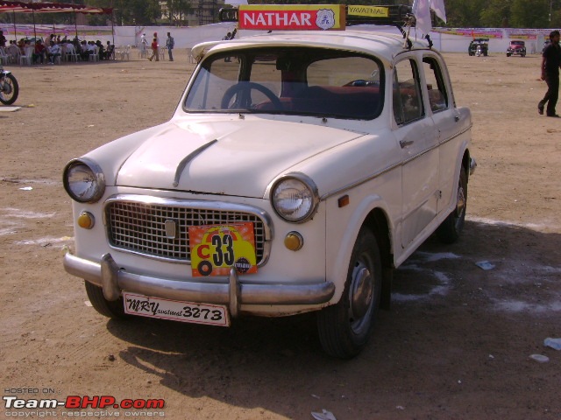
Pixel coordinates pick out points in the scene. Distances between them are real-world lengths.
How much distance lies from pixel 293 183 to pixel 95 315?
2008 millimetres

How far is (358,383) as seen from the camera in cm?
390

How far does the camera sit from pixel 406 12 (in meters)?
5.95

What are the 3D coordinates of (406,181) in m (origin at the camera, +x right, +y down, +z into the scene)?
(0.84, -0.19, 4.74)

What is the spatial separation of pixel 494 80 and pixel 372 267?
76.0 feet

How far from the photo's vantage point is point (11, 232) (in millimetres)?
6688

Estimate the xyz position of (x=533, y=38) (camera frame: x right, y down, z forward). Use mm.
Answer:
(20809, -14101, 58438)

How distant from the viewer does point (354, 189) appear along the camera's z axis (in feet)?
13.0

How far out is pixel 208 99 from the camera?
5312 mm

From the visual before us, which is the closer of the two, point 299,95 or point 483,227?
point 299,95

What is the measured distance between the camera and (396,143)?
4.61 m

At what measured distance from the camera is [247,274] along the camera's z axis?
3758 mm

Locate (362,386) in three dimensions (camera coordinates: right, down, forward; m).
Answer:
(0.45, 0.96, 3.87)

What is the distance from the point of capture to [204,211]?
3.80m

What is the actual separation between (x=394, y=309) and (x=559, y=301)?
1239mm

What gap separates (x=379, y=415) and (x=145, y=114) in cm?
1278

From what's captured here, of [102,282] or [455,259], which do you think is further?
[455,259]

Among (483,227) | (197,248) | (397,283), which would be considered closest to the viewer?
(197,248)

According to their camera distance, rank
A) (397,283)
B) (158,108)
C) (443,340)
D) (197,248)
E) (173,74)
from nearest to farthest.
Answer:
(197,248)
(443,340)
(397,283)
(158,108)
(173,74)

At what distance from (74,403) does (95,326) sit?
1021mm

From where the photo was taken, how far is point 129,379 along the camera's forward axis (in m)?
3.96

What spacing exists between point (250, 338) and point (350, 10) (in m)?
3.16
